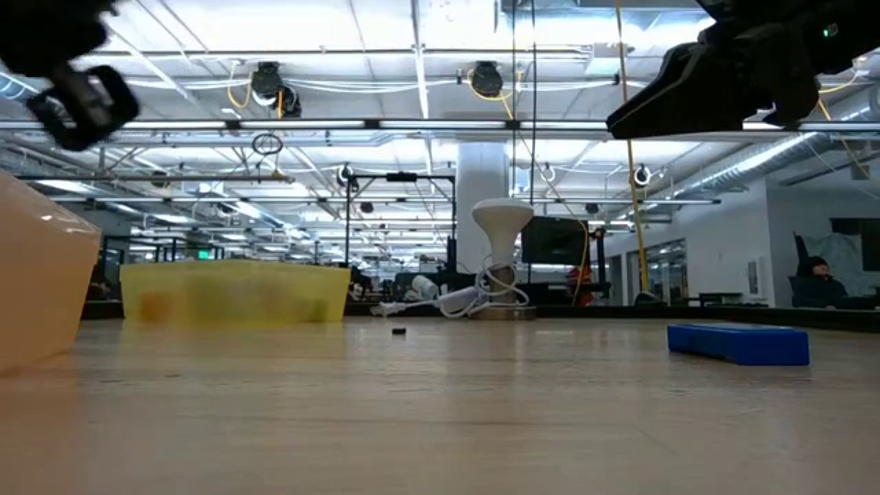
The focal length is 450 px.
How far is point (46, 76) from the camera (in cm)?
23.9
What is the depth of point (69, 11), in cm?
21.5
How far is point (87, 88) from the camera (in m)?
0.273
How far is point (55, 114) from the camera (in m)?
0.254
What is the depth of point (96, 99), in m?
0.279
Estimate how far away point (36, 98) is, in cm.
25.4
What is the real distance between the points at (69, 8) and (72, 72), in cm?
6.5
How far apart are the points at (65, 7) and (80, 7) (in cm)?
0.7
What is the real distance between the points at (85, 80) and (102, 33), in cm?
3.0
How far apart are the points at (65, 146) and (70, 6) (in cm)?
9.6
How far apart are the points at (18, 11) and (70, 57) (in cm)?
2.9
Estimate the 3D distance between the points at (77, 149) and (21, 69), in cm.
4.7
